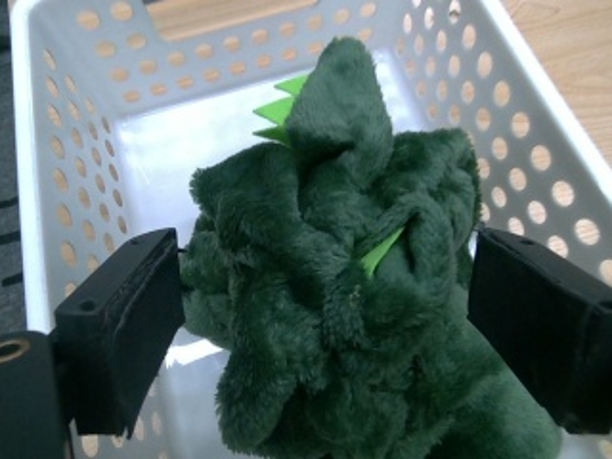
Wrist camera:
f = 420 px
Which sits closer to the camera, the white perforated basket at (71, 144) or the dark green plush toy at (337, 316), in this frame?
The nearer one is the dark green plush toy.

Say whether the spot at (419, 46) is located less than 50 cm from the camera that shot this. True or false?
true

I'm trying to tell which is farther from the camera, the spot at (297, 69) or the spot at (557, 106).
That's the spot at (297, 69).

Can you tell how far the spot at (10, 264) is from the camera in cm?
81.6 cm from the camera.

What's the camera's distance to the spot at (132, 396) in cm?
The camera is 7.1 cm from the spot at (132, 396).

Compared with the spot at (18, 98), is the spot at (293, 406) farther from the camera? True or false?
false

